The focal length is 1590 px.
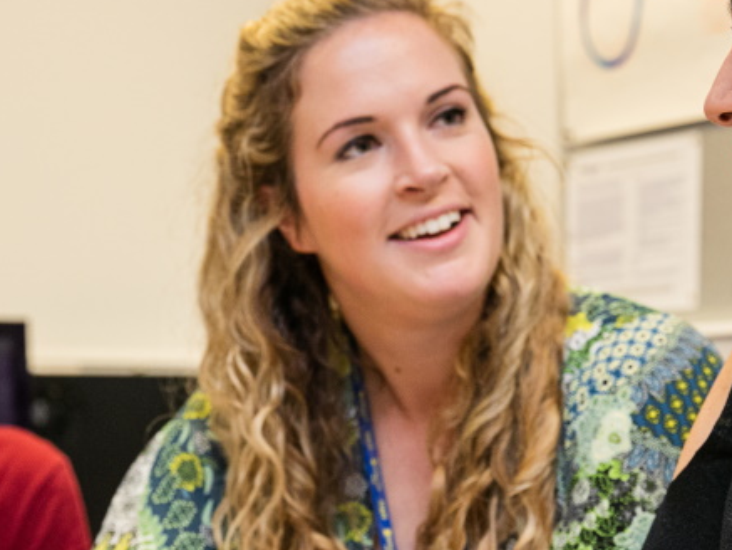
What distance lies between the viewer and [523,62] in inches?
118

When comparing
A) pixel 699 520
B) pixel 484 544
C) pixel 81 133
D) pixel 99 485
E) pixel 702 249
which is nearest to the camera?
pixel 699 520

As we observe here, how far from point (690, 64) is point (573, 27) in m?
0.34

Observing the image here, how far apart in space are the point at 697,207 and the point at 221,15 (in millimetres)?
1551

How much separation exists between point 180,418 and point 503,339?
0.38 metres

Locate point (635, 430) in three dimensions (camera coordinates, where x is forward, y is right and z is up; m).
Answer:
(1.47, 0.25, -0.14)

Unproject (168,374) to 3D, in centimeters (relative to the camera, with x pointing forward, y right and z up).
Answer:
(324, -39, -20)

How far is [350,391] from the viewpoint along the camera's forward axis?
1757 millimetres

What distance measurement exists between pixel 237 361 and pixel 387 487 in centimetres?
21

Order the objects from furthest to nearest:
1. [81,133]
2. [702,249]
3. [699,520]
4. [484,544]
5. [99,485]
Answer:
[81,133] > [99,485] > [702,249] > [484,544] > [699,520]

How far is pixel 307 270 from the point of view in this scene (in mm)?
1809

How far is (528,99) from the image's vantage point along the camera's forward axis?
296 centimetres

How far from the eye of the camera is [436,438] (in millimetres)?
1679

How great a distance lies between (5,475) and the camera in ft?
7.29

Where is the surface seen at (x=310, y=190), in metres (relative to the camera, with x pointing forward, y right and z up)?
(1.68, -0.06, 0.09)

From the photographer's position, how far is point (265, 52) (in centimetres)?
173

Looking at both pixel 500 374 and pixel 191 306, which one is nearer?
pixel 500 374

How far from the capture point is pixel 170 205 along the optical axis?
3.62m

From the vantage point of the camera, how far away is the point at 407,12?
174cm

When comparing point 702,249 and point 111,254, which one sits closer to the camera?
point 702,249

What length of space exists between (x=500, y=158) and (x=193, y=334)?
1966mm

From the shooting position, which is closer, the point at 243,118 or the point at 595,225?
the point at 243,118

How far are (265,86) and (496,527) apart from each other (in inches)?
21.1
